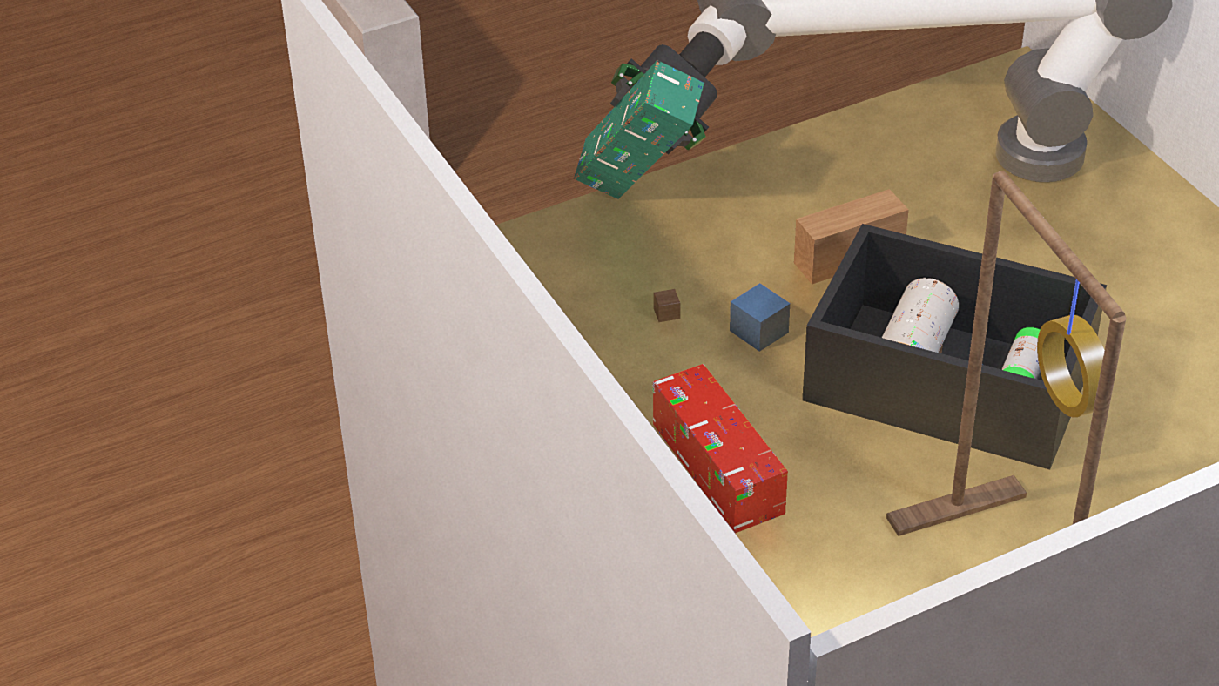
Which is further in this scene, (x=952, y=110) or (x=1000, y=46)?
(x=1000, y=46)

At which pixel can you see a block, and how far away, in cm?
(759, 317), 261.6 cm

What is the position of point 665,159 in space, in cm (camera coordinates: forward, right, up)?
(445.7, 11.5, 37.6)

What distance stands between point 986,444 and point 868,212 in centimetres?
37.3

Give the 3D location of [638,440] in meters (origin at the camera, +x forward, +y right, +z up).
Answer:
(1.884, 0.025, -0.085)

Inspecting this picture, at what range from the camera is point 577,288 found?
273.4 centimetres

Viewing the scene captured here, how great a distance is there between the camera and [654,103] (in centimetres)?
265.5

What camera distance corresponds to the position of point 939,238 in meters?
2.795

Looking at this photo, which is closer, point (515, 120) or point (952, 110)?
point (952, 110)

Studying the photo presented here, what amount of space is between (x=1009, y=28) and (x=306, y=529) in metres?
2.037

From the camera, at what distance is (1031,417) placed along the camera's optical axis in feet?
8.024

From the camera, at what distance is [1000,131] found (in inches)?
114.33

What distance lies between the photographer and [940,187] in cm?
287.4

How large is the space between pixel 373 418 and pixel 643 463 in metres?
0.919

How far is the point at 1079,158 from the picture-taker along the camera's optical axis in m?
2.870

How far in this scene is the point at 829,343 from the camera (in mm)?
2500

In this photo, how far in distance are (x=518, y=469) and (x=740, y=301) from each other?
50.6 centimetres

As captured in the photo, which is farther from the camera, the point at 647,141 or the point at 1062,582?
the point at 647,141
